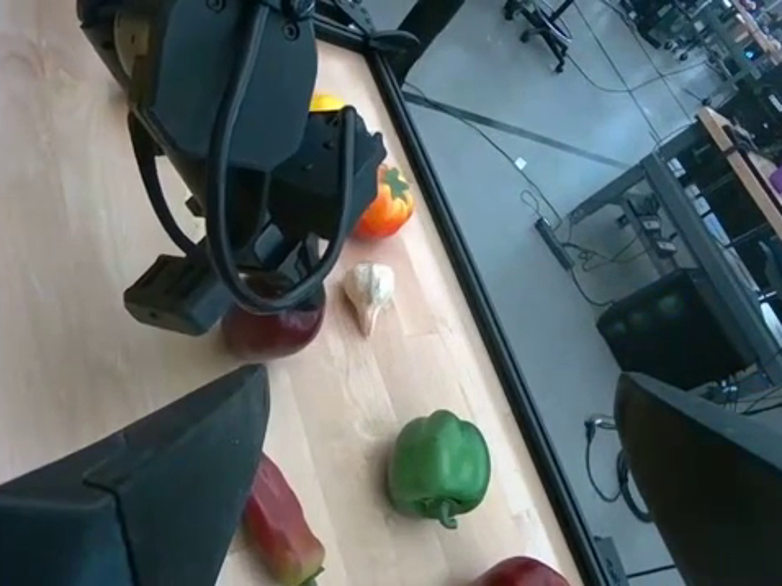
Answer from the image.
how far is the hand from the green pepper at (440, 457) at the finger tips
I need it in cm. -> Approximately 31.3 cm.
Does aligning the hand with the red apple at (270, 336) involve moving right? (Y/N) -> N.
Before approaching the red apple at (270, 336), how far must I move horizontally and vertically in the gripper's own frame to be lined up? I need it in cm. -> Left by 10.2 cm, down by 9.9 cm.
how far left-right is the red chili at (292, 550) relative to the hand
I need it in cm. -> Left by 8.1 cm.
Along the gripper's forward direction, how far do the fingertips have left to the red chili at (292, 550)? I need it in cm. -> Approximately 16.2 cm.
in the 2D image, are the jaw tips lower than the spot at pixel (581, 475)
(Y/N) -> N.
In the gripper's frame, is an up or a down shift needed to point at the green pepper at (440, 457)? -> Down.
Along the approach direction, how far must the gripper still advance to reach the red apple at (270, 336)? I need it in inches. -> Approximately 9.4 in.
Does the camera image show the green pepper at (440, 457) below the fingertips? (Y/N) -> Y.
